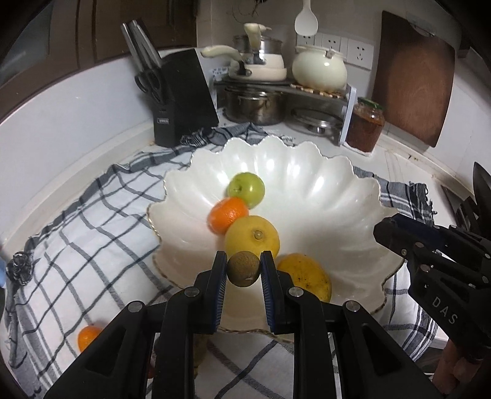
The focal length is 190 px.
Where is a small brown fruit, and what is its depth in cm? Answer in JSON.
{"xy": [244, 269], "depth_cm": 10.8}
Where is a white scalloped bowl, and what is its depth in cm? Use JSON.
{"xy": [353, 196], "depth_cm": 24.1}
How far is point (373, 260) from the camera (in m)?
0.167
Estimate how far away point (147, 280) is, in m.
0.188
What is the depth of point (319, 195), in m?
0.274
